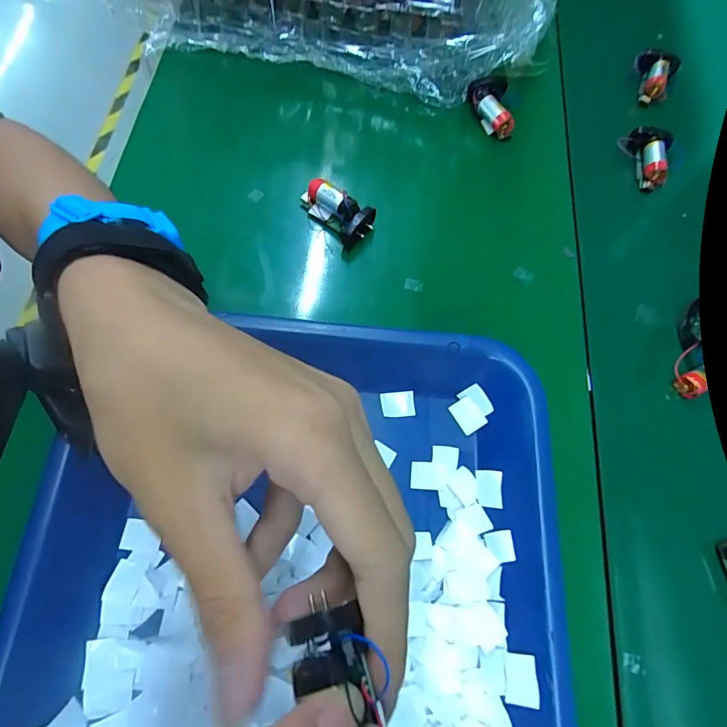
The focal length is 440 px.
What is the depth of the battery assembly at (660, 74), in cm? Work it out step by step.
Edges: (647, 49), (647, 106)
True size ≈ 5.1 cm
Size in pixels = 106 − 49 = 57 px
Distance from the camera = focal length × true size / size in pixels = 440 × 5.1 / 57 = 39.4 cm
